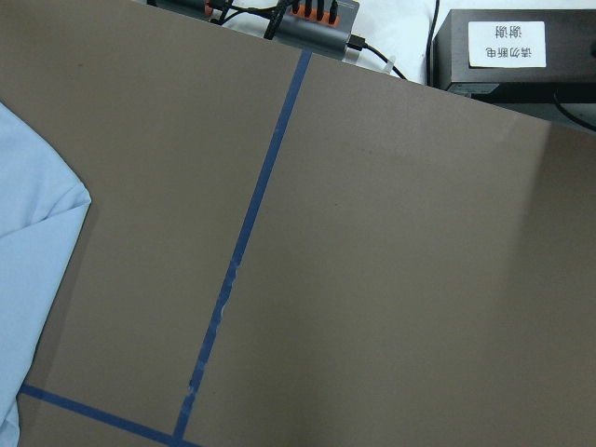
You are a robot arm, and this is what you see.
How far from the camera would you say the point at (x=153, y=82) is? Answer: 43.2 cm
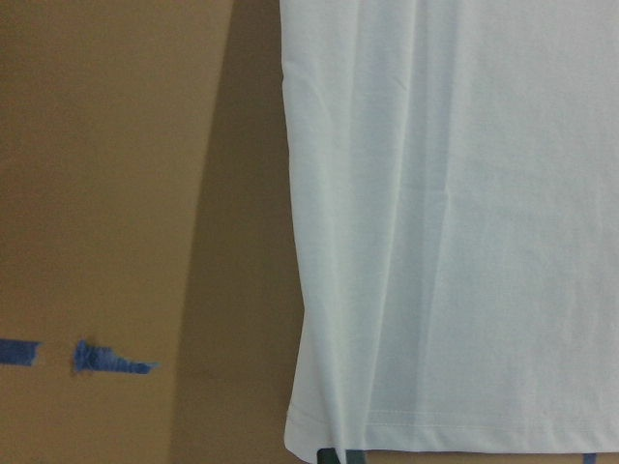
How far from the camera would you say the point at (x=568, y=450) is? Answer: 26.4 cm
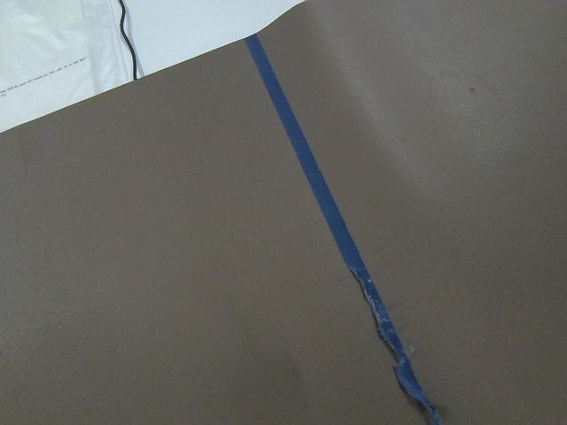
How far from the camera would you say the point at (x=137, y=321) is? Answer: 25.2 cm
